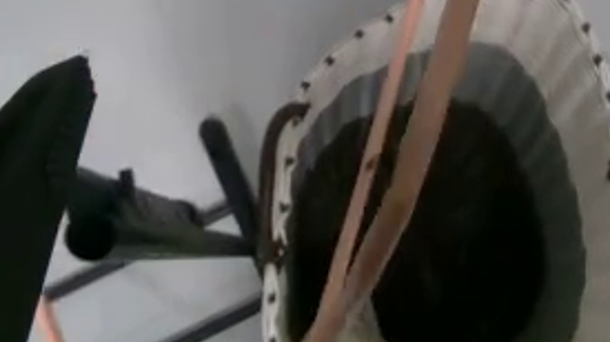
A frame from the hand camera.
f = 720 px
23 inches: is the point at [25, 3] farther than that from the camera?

Yes

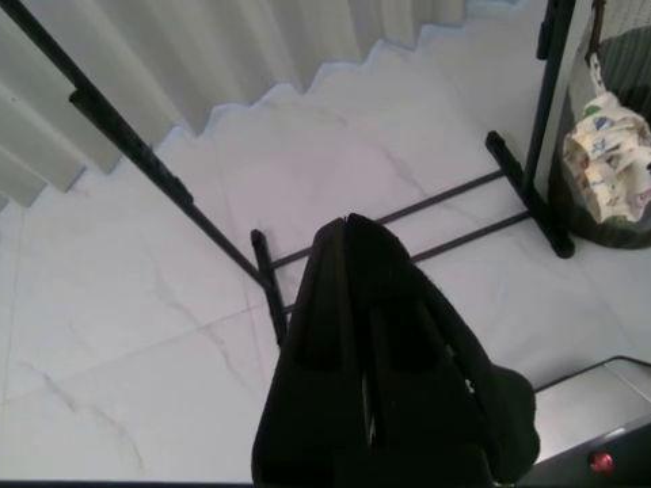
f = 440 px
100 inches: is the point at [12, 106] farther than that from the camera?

No

